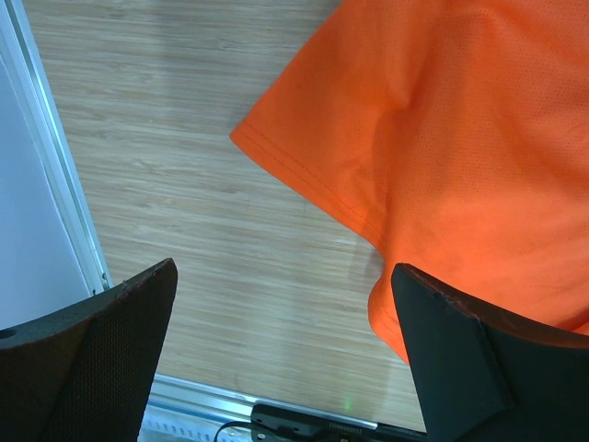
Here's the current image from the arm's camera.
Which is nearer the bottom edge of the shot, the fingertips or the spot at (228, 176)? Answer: The fingertips are closer to the bottom edge than the spot at (228, 176).
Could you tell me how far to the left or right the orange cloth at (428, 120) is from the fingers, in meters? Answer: It comes to 0.068 meters right.
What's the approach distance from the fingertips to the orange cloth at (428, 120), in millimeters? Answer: Something like 66 millimeters.
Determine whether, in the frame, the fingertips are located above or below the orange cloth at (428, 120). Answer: The fingertips appear below the orange cloth at (428, 120) in the frame.
